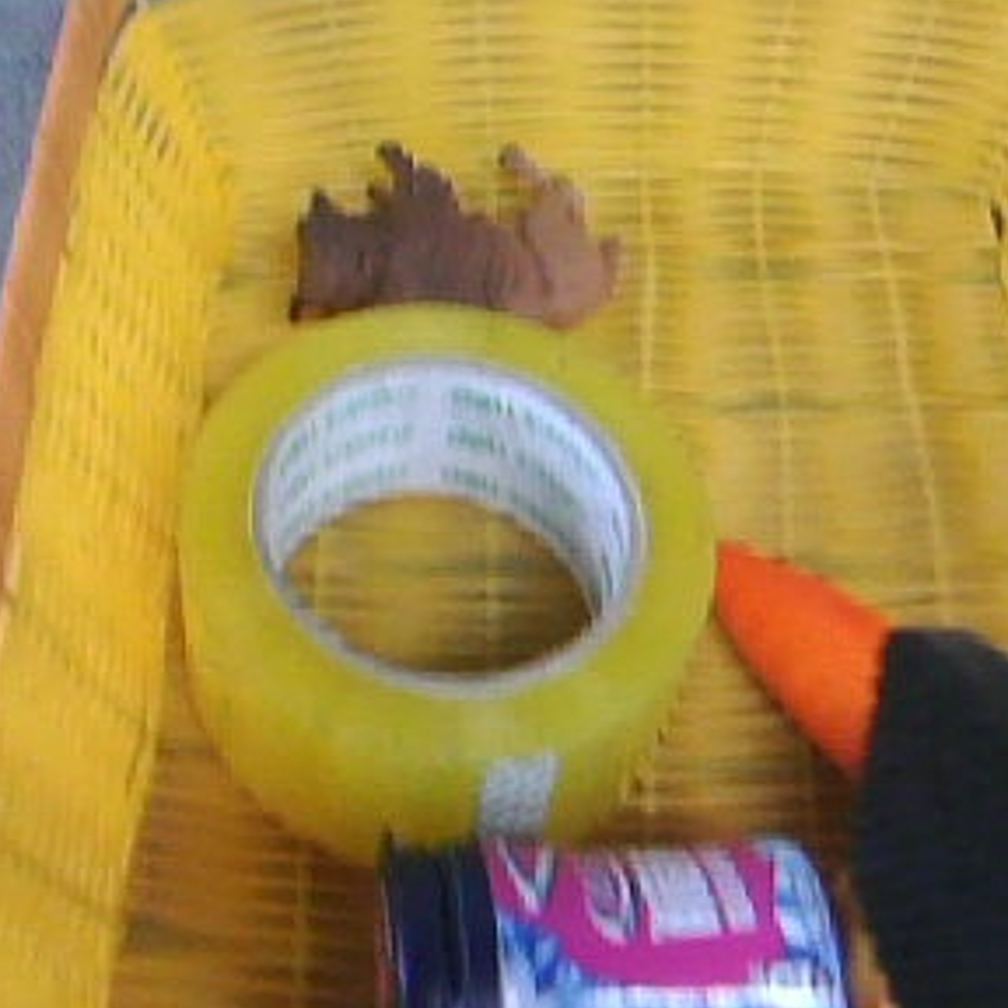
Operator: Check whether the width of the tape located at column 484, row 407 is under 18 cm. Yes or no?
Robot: yes
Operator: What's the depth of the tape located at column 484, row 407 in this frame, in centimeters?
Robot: 39 cm
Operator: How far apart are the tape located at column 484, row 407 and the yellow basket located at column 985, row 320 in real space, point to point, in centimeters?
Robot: 15 cm
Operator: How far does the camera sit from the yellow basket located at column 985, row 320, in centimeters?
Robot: 45 cm
